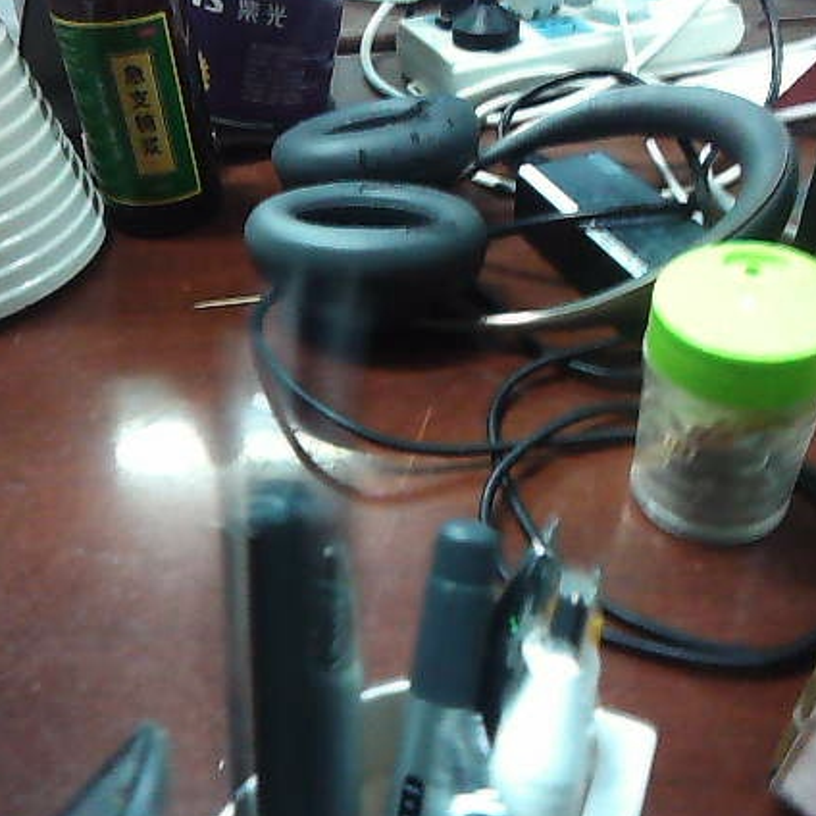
Is the tool tip left of the green-capped jar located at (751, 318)?
A: No B: Yes
Answer: B
How far is the green-capped jar from me, looking through this camera?
A: 40.6 centimetres B: 13.0 centimetres C: 23.0 centimetres
Answer: C
